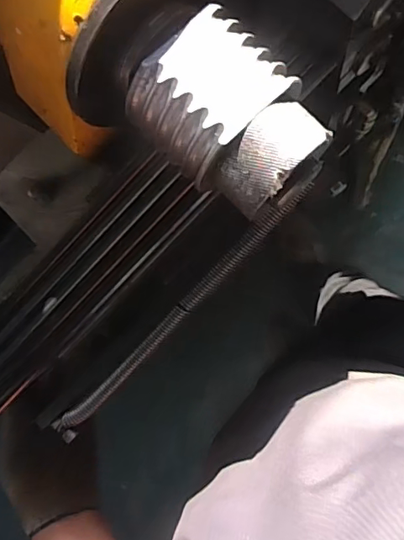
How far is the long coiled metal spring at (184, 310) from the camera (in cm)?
39.0
